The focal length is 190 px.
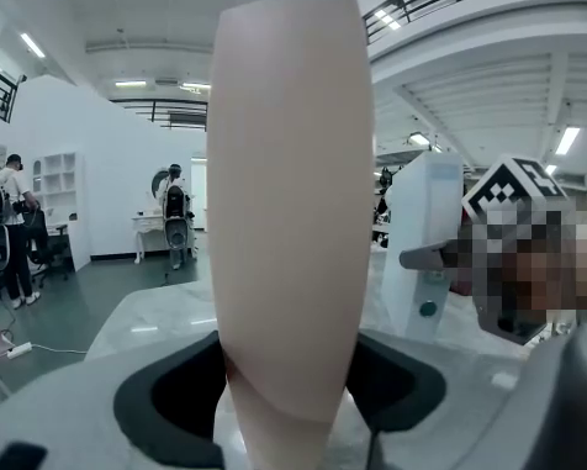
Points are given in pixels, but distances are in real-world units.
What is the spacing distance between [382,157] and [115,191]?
4.055 meters

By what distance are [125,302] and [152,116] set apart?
5.419 meters

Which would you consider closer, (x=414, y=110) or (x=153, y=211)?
(x=414, y=110)

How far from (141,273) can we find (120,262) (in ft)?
2.627

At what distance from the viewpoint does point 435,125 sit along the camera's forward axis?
8.033 feet

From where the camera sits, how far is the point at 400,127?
3101 mm

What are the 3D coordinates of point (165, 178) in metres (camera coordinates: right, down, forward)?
(-2.225, -1.011, 2.779)

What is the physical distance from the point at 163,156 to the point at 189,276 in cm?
223.8

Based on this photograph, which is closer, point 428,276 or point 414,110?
point 428,276

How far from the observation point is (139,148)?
243.1cm

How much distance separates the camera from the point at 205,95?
6082 mm

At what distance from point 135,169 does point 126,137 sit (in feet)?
1.950

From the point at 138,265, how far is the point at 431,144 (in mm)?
3960

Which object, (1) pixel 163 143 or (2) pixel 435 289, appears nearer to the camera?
(2) pixel 435 289

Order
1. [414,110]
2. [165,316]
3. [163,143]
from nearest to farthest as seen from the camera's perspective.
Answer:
[165,316]
[414,110]
[163,143]

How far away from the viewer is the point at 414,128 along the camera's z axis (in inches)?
117.96

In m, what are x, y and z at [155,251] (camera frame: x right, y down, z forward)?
(-2.420, 0.278, 2.793)

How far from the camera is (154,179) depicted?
8.817 feet

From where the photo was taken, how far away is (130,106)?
314.1cm

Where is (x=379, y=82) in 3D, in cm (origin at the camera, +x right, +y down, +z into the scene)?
(96.9, -169.7, 163.6)

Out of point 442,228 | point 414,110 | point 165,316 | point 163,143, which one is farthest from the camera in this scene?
point 163,143

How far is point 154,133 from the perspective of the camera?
2.532 metres

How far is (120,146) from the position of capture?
221.5 centimetres
